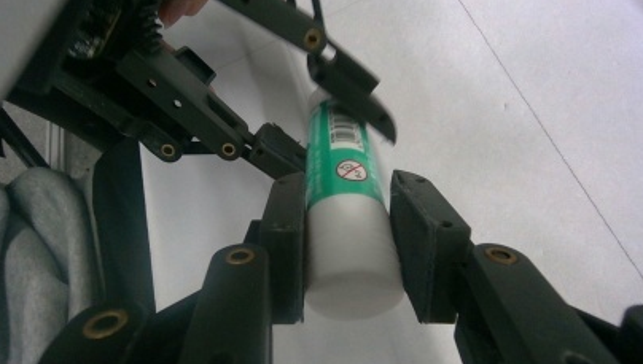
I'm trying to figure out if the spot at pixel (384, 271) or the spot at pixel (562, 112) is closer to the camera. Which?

spot at pixel (384, 271)

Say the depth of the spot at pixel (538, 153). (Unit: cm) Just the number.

14.2

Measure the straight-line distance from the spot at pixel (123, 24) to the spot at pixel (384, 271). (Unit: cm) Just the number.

10.4

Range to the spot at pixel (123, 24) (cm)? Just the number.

10.4

